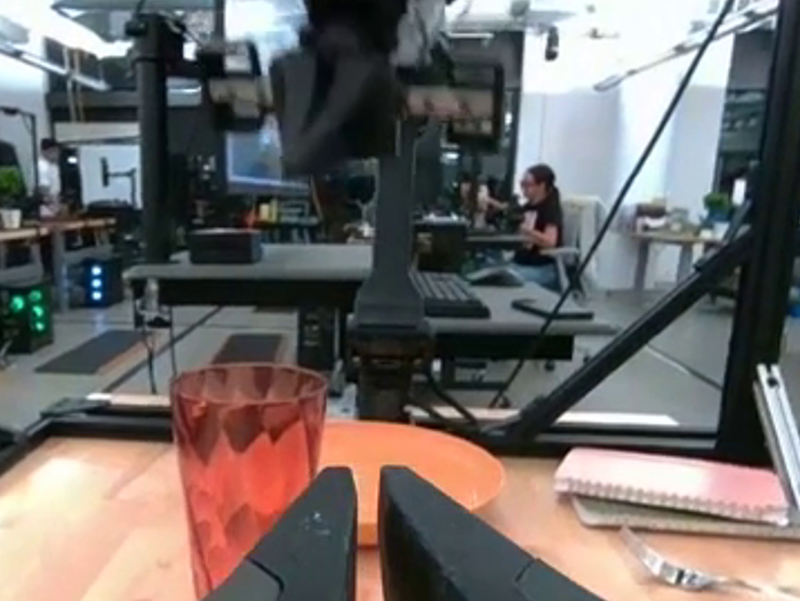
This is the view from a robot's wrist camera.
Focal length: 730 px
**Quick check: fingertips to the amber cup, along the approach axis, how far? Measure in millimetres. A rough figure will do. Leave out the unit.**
243

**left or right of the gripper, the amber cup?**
left

